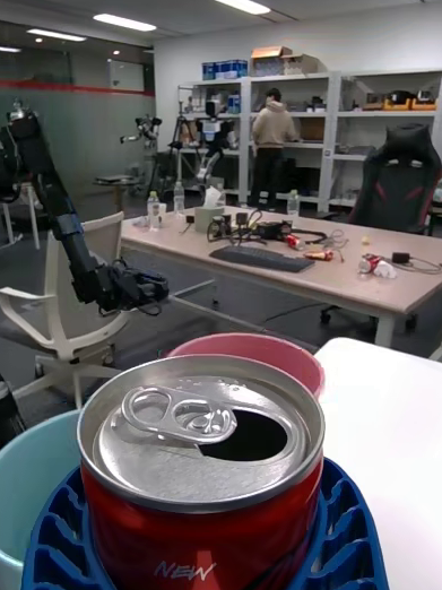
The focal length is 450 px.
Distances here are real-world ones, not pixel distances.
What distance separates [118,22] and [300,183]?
3630mm

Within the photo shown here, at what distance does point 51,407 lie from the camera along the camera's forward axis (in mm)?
2143

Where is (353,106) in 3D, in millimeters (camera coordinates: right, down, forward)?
(1924, -2736, 6613)

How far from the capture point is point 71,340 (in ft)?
6.241

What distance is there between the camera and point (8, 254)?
188.36 inches

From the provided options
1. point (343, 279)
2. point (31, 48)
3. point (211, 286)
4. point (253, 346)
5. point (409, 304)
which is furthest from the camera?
point (31, 48)

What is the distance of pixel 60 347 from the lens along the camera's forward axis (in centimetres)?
187.2

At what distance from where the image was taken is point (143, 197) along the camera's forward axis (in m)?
7.430

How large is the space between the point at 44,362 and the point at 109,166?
5792 millimetres

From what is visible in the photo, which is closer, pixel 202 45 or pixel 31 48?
pixel 31 48

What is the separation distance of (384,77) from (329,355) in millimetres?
6538

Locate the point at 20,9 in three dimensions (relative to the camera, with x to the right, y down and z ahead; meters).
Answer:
(-2.797, -3.985, 6.258)

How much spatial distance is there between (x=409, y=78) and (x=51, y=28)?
5.162 m

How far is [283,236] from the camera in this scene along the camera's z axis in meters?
2.222

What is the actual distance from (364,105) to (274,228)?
17.100ft

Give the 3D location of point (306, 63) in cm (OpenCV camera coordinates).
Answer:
(123.6, -332.8, 655.1)

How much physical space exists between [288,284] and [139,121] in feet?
21.264

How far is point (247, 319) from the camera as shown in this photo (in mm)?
3191

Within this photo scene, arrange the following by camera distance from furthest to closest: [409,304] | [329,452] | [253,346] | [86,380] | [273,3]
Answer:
[273,3] → [86,380] → [409,304] → [329,452] → [253,346]

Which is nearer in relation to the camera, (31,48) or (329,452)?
(329,452)

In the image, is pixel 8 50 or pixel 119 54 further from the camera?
pixel 119 54

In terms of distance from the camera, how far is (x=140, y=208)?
6.423 meters

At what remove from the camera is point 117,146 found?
24.641 feet
